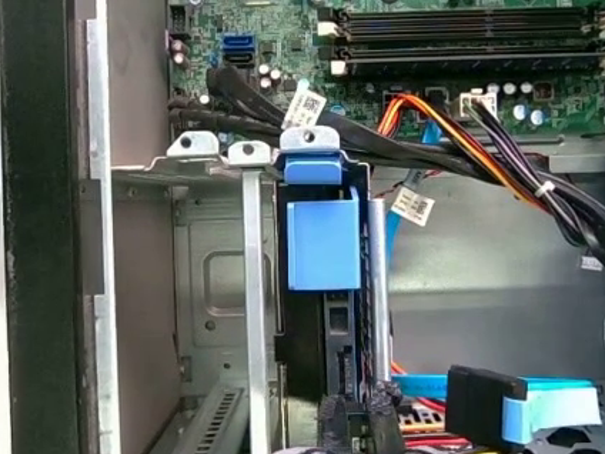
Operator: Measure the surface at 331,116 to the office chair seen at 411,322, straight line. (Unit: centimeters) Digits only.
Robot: No office chair in this image.
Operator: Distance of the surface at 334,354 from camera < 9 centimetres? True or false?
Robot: False.
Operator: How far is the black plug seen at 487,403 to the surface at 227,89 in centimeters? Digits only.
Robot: 18.4
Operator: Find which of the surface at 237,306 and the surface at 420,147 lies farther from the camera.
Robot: surface at 237,306
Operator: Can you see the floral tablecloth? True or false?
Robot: False.
